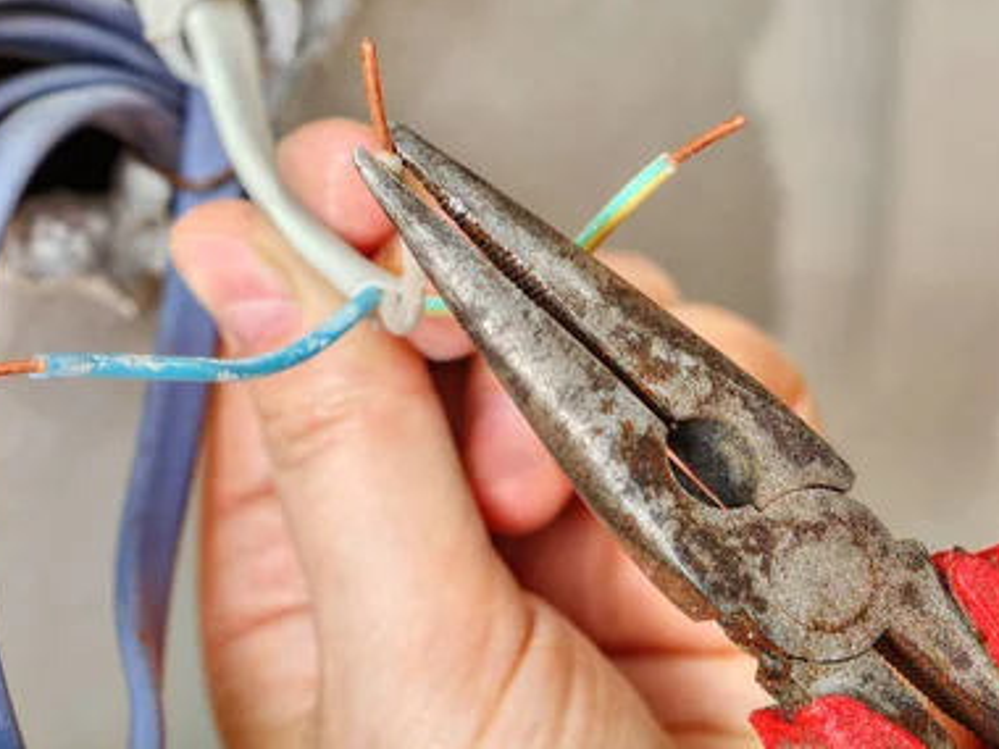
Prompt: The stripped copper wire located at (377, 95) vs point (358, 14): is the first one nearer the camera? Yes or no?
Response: yes

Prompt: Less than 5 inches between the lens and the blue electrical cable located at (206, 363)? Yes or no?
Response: no

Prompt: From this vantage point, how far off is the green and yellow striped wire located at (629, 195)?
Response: I'd estimate 10.1 inches.

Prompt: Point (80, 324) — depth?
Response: Close to 13.2 inches.

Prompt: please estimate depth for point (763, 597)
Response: 9.7 inches or so.

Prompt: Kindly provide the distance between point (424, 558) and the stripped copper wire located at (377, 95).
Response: I get 3.2 inches.

